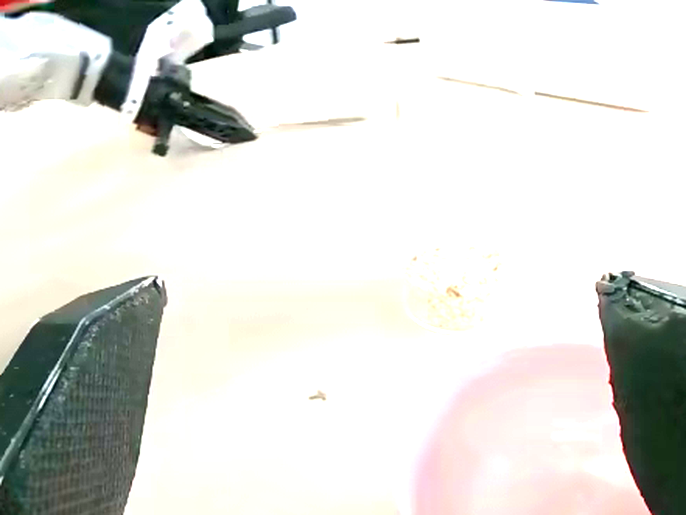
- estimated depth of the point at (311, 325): 33.9 cm
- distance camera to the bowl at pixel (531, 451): 24.8 cm
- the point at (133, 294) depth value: 8.7 cm
